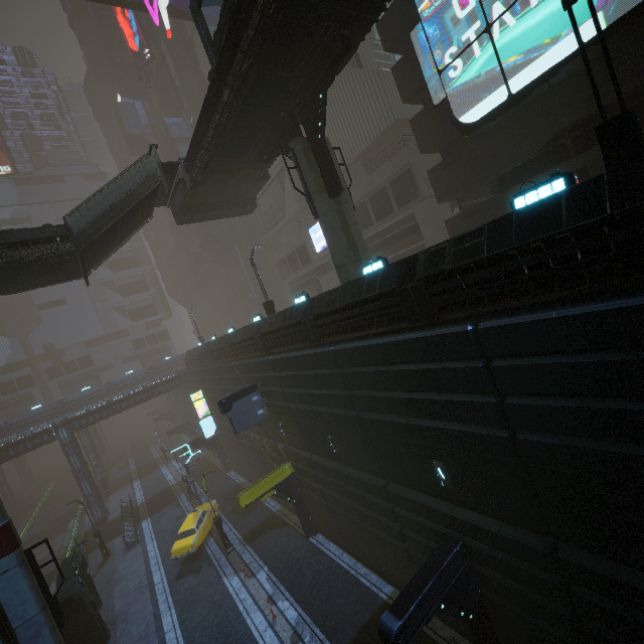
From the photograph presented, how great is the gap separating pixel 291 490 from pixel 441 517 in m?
11.7

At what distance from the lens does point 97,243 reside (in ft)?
56.3

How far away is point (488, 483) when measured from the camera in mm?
9094

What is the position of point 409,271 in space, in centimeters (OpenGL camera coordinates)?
(266, 155, -983)

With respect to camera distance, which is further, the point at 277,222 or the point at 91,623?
the point at 277,222

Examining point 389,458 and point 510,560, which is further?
point 389,458

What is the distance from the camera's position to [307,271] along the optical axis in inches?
1516

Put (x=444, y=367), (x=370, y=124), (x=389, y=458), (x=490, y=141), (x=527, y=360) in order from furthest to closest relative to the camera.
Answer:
(x=370, y=124) > (x=490, y=141) > (x=389, y=458) > (x=444, y=367) > (x=527, y=360)

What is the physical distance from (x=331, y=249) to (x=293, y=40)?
25.9 ft

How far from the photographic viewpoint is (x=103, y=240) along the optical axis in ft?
58.1

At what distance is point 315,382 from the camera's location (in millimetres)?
14508

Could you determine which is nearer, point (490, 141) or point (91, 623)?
point (490, 141)

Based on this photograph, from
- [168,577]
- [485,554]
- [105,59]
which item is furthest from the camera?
[105,59]

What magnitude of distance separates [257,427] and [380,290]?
1764 cm

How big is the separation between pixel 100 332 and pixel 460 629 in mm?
79205

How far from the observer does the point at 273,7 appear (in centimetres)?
1057

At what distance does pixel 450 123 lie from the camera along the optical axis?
1669 centimetres

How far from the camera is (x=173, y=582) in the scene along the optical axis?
2125cm

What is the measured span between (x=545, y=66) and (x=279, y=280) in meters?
41.1

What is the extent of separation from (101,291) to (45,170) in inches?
1175

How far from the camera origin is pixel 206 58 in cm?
4053

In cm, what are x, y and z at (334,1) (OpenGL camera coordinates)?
(43, 1096, -1102)

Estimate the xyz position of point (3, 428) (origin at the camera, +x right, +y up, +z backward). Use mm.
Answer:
(-41046, -13682, -41500)
